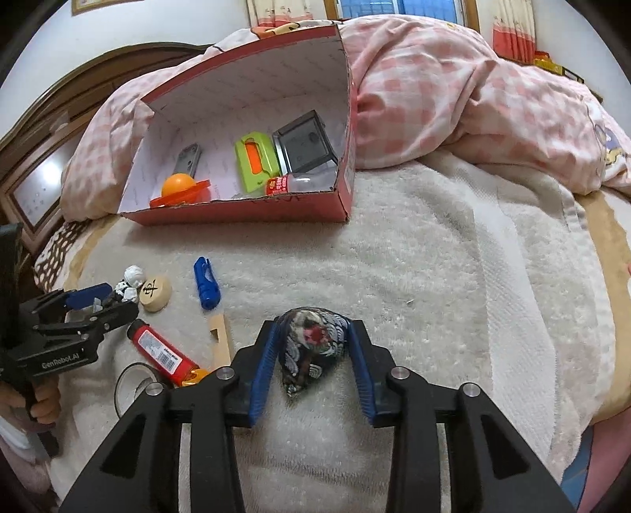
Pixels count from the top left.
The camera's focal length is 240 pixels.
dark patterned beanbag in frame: Yes.
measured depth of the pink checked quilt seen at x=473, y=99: 169 mm.
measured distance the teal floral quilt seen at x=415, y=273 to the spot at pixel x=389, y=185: Can't see any teal floral quilt.
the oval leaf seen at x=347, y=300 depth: Not in view.
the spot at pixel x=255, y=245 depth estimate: 194 mm.
